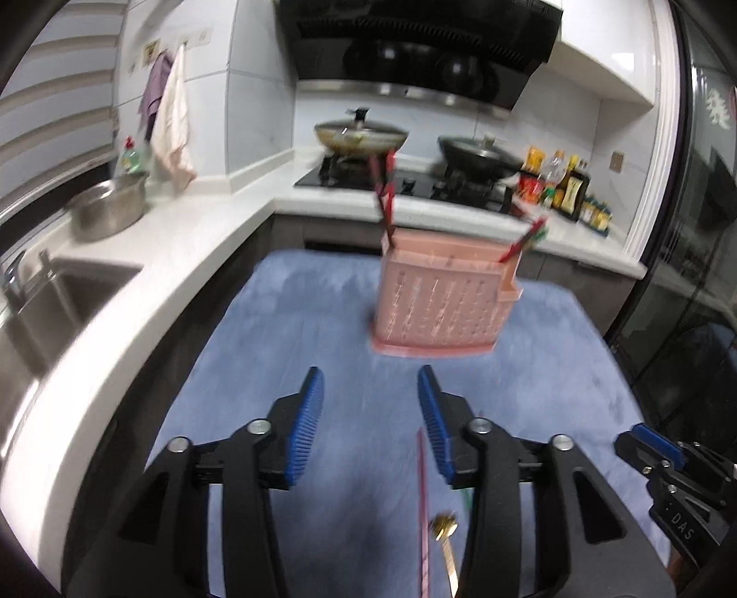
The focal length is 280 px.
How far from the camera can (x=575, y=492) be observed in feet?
0.144

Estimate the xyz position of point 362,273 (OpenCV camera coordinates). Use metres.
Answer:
(-0.012, -0.045, 0.518)

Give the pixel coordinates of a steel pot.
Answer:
(108, 209)

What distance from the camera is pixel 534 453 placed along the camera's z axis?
2.59 inches

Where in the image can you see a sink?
(42, 308)

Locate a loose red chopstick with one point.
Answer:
[423, 511]

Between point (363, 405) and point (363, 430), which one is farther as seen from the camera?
point (363, 405)

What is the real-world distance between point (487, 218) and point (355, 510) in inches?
29.09

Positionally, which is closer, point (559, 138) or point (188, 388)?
point (188, 388)

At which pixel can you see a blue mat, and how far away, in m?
[286,331], 0.385 m

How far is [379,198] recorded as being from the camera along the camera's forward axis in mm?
306

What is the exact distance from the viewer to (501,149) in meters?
0.849

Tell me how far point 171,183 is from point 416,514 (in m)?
0.942

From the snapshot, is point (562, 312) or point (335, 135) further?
point (335, 135)

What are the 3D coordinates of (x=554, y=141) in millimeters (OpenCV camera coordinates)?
(874, -743, 972)

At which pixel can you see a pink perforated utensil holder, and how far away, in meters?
[440,299], 0.319 meters

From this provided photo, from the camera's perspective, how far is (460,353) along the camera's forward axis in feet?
1.248

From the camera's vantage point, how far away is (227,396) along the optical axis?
29.1 centimetres

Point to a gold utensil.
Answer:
(447,548)

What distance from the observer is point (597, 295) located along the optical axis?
78.8cm

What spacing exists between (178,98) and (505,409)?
959 mm

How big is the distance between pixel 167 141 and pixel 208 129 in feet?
0.393

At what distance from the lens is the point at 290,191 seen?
722mm
